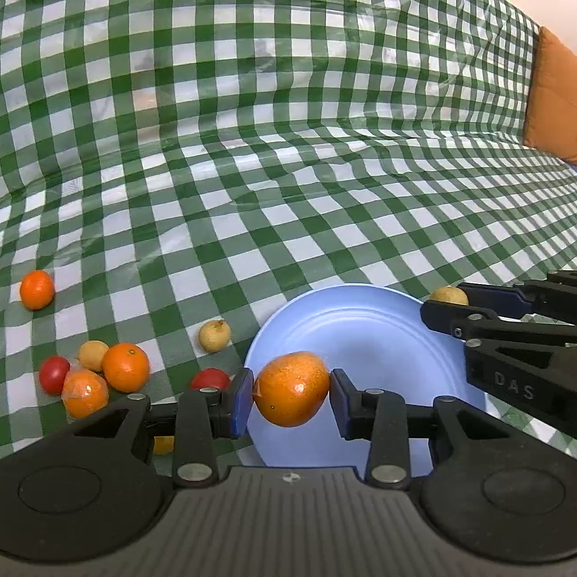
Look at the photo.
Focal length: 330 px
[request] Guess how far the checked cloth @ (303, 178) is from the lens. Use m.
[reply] Approx. 0.423 metres.
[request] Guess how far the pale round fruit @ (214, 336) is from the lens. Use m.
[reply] Approx. 0.257 metres.
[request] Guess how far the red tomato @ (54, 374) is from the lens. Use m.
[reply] Approx. 0.205 metres.
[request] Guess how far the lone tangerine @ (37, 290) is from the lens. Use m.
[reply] Approx. 0.245 metres.
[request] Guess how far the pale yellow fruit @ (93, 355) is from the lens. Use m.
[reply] Approx. 0.226 metres.
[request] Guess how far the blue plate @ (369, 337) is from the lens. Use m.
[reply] Approx. 0.287 metres.
